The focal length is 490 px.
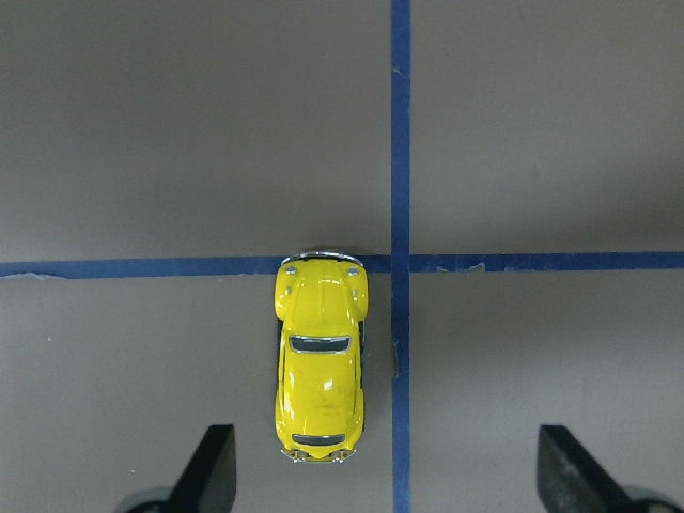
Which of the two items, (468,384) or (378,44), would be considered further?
(468,384)

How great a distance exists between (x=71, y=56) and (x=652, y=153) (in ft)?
0.91

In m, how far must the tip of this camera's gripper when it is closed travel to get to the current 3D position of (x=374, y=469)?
0.11

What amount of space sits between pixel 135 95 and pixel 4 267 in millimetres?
103

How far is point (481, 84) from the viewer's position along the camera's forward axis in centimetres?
23.2

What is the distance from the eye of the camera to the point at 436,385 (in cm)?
24.9

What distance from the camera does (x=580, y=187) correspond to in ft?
0.79

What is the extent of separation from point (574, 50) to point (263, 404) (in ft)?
0.74

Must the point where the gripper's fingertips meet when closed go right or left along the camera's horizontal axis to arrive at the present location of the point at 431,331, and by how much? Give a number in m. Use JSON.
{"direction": "right", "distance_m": 0.030}

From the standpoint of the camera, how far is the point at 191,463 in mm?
123

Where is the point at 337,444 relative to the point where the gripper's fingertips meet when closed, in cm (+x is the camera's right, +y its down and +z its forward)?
(-1.6, 2.9, 6.8)

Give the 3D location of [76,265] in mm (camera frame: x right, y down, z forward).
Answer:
(-129, 5, 236)

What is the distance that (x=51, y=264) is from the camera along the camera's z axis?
235 mm

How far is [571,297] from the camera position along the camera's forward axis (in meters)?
0.25

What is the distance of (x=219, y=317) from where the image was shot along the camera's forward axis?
24.1cm

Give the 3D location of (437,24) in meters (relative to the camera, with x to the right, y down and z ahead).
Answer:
(0.042, -0.107, 0.229)

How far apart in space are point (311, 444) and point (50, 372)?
0.13 m

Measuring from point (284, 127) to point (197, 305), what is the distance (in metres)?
0.10

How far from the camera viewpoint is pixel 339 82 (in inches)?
9.06

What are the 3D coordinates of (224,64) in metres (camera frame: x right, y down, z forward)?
(-0.056, -0.088, 0.228)

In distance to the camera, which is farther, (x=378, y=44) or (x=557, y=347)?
(x=557, y=347)

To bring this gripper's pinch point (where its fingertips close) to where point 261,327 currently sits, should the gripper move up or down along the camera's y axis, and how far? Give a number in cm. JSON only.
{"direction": "up", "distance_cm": 2.3}

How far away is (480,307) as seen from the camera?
0.803 ft

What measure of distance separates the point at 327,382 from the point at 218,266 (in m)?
0.08

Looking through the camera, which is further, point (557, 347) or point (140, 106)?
point (557, 347)
